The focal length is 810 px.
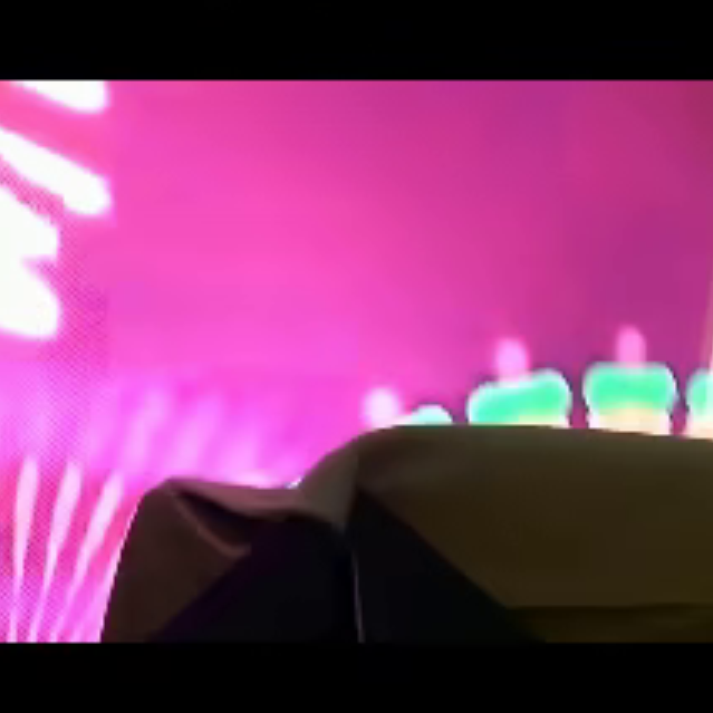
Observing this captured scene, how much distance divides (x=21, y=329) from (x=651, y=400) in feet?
0.929

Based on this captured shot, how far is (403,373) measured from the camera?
349mm

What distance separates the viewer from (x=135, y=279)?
311mm

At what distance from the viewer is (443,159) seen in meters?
0.350

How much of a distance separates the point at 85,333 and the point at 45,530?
0.253 ft

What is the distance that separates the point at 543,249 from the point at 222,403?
6.32 inches

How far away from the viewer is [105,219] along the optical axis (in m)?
0.307

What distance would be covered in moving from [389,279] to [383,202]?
0.107ft

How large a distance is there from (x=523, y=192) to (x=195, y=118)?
147 millimetres

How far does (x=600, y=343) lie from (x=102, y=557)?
0.240m

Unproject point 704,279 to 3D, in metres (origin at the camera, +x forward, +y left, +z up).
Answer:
(0.396, -0.169, 0.037)

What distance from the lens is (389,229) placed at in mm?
344

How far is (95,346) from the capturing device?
0.307 metres

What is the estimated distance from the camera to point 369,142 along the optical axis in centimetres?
33.9

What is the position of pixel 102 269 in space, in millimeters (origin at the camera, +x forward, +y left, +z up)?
(307, 98, 34)

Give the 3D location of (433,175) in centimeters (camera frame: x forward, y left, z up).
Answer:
(34.9, -3.3, 7.8)

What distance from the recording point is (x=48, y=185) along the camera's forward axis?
299mm

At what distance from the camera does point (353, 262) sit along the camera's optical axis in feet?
1.117
